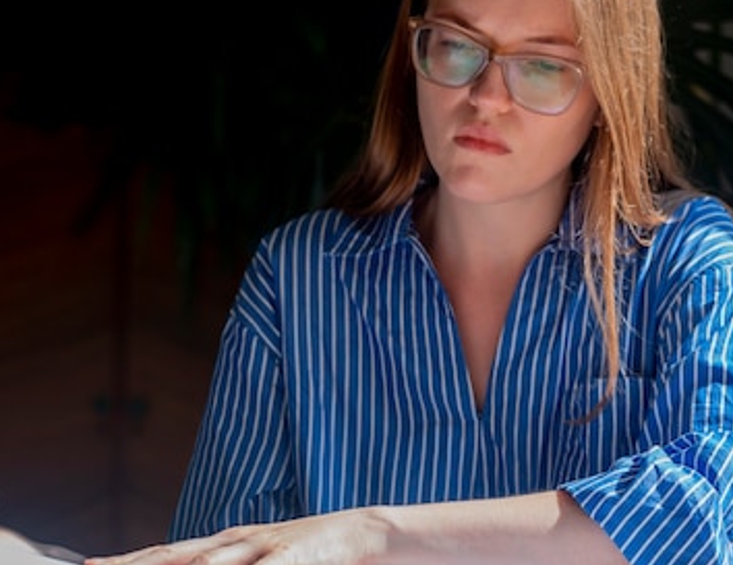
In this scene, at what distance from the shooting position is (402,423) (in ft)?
5.82

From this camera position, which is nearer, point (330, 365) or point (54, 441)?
point (330, 365)

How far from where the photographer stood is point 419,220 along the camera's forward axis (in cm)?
190

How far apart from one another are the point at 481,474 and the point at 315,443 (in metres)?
0.15

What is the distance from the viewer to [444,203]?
1.84 metres

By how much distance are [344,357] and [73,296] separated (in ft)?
9.22

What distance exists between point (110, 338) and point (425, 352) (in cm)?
282

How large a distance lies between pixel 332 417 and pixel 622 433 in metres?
0.28

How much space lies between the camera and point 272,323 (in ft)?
5.98

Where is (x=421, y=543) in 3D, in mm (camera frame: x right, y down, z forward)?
(39, 186, 1388)

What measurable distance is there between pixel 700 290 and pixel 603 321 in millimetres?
97

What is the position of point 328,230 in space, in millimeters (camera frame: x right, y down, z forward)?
(-36, -49, 1855)

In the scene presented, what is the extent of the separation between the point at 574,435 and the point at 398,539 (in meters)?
0.37

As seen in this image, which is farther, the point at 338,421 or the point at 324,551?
the point at 338,421

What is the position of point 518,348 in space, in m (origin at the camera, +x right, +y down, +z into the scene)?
(0.14, 0.06, 1.74)

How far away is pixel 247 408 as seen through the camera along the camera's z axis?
1795 mm

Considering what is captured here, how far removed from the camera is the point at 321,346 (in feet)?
5.90

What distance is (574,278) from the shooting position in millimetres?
1757

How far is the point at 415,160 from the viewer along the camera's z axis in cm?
191

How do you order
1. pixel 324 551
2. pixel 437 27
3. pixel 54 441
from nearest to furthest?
pixel 324 551
pixel 437 27
pixel 54 441

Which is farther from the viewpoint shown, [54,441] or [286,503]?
[54,441]

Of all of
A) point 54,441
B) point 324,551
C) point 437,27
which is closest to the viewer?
point 324,551

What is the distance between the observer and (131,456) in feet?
14.7
